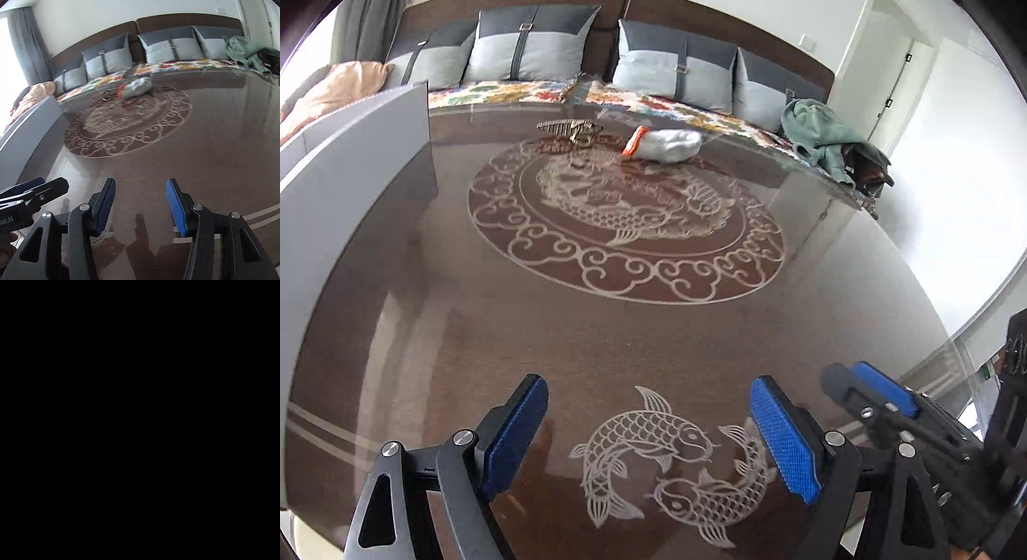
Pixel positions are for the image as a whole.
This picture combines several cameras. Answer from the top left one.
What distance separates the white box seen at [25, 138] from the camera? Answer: 31.3 cm
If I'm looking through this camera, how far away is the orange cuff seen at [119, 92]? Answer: 37.7 cm
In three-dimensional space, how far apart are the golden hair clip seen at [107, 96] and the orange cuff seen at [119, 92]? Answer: 8.4 cm
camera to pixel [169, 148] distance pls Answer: 20.8 cm
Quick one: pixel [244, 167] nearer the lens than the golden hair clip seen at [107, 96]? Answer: Yes
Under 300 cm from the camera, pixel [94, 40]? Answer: Yes
